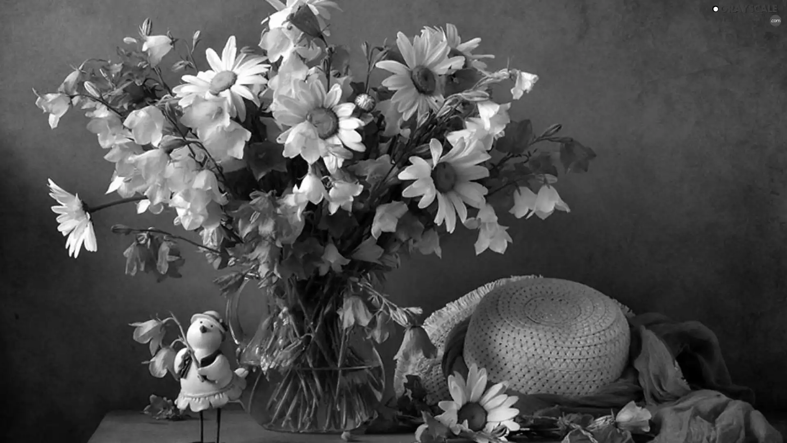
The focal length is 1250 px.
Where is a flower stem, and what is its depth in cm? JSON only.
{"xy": [178, 238], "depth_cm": 115.5}
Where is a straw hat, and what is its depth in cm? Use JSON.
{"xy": [531, 337], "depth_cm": 124.5}
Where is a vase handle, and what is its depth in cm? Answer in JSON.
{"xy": [235, 318], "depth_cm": 119.1}
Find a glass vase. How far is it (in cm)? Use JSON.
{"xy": [307, 365], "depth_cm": 116.1}
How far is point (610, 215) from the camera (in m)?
1.441
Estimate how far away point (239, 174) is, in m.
1.106
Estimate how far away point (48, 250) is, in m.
1.390
